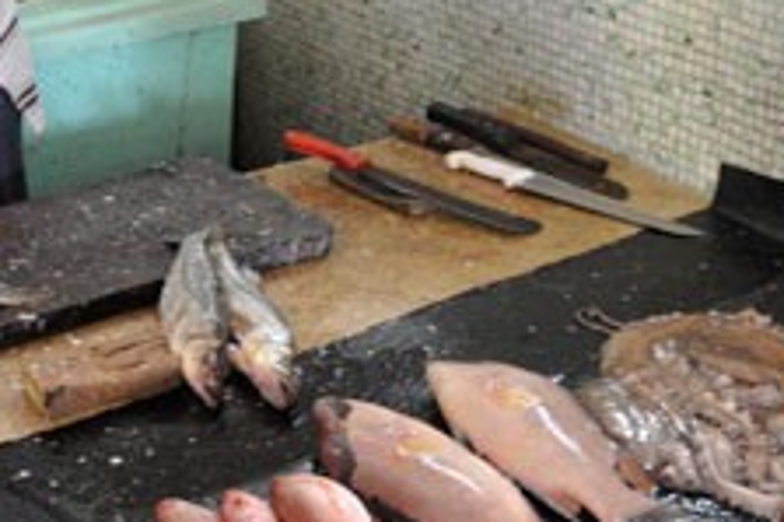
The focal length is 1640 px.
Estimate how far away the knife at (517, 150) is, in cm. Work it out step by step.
Opposite edges: (424, 112), (624, 187)
Real size parallel to the image plane ~ 38.7 cm
Size in the image = sqrt((624 - 424)**2 + (187 - 112)**2) = 214 px
Distance from the camera = focal length * real size / size in the image = 1640 * 38.7 / 214 = 296.6 cm
